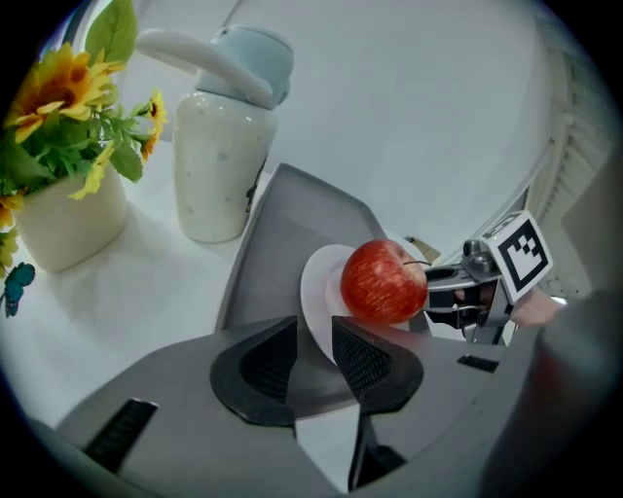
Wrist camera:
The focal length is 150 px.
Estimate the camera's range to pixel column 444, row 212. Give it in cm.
64.2 centimeters
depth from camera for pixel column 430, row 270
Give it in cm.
16.6 centimeters
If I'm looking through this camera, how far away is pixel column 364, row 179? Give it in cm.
46.5 centimeters
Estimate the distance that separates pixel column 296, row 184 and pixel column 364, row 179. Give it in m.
0.301 meters
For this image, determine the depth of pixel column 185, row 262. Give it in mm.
111 millimeters
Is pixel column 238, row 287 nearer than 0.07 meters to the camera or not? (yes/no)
no
